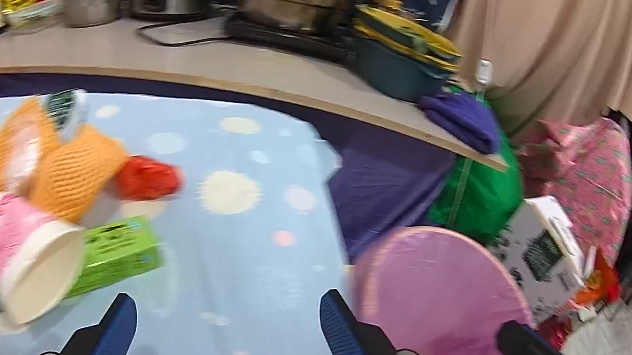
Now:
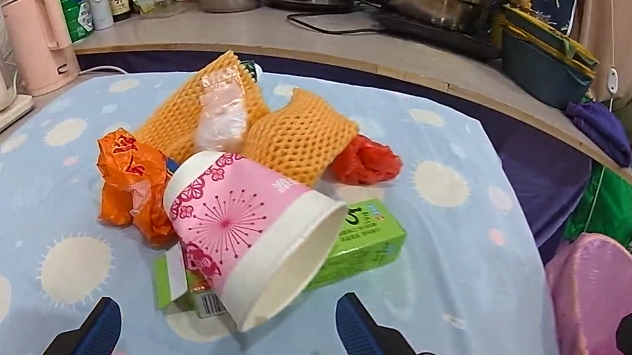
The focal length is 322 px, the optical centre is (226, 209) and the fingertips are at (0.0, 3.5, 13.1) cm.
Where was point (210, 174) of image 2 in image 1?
out of view
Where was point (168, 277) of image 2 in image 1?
out of view
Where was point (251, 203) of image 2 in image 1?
[12, 233]
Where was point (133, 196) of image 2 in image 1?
out of view
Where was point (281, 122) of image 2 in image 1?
[60, 158]
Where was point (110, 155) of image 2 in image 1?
out of view
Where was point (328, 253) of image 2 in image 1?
[78, 265]
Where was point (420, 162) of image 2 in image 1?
[213, 173]
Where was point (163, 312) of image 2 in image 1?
out of view
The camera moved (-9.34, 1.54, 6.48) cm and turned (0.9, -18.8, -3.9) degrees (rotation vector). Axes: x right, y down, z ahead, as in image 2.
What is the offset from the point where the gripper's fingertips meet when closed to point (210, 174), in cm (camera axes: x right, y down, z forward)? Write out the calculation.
Same point in image 1: out of view, so can't triangulate
Depth ≈ 17.6 cm
Right of the camera = (x − centre x) × depth / focal length = (210 − 226) × 17.6 / 322 = -0.9 cm
Down from the camera = (y − centre y) × depth / focal length = (174 − 209) × 17.6 / 322 = -1.9 cm
From the fingertips = (right, down, depth) − fingertips = (-0.9, -1.9, 17.6) − (0.0, 3.5, 13.1) = (-0.9, -5.4, 4.5) cm
Is that point where the fingertips would close? no
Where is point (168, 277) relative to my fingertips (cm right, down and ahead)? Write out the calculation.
Same point in image 1: out of view, so can't triangulate
Depth ≈ 19.7 cm
Right of the camera = (x − centre x) × depth / focal length = (168 − 226) × 19.7 / 322 = -3.5 cm
Down from the camera = (y − centre y) × depth / focal length = (277 − 209) × 19.7 / 322 = 4.2 cm
From the fingertips = (right, down, depth) − fingertips = (-3.5, 4.2, 19.7) − (0.0, 3.5, 13.1) = (-3.5, 0.7, 6.6) cm
Is that point where the fingertips would close? no
